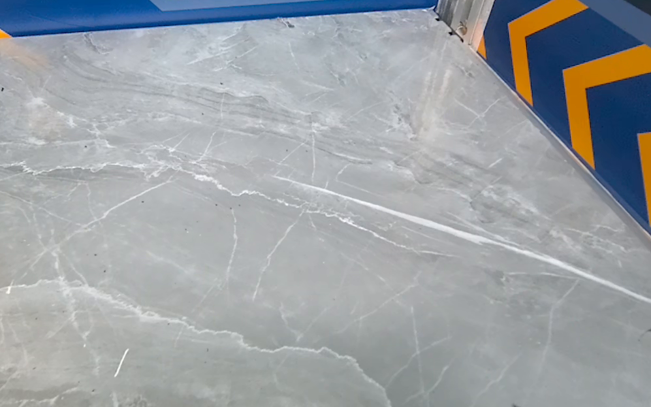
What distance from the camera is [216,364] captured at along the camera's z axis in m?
0.186

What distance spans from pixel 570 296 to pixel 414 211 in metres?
0.084

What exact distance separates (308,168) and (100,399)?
0.159m

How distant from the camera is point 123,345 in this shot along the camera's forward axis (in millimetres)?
187

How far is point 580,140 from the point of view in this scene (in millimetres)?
373

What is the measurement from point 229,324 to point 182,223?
0.065 meters

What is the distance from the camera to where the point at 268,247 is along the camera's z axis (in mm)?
229

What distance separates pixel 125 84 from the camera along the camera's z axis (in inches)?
12.48

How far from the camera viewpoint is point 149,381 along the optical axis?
0.179 meters

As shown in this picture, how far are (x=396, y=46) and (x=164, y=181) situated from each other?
9.12 inches

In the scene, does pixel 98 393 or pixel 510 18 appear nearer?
pixel 98 393

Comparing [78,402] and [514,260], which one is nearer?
[78,402]

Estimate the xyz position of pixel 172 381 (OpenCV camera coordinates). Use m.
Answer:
(-0.064, 0.069, 0.180)

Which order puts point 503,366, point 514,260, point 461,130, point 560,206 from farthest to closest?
1. point 461,130
2. point 560,206
3. point 514,260
4. point 503,366

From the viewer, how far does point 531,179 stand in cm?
28.1

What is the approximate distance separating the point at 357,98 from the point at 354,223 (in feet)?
0.382

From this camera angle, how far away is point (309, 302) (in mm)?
210

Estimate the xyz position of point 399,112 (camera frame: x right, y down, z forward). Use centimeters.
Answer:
(5.2, -6.1, 31.9)

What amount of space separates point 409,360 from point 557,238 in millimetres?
115

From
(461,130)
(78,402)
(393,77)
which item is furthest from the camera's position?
(393,77)

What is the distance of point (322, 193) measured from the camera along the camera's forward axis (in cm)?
25.8

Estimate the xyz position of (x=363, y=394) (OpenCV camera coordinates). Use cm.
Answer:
(1.5, 7.3, 18.5)

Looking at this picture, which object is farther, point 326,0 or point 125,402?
point 326,0
